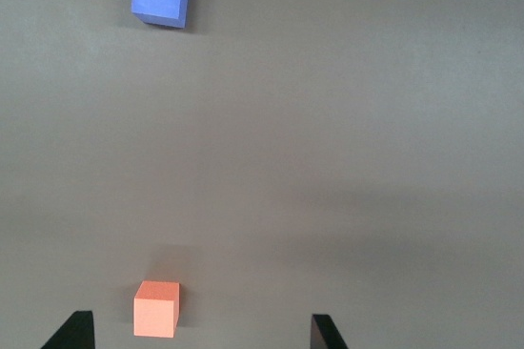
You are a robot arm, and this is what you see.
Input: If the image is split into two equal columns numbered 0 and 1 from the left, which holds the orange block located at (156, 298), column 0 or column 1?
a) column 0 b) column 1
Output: a
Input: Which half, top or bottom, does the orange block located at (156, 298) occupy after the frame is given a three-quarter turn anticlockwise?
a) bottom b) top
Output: b
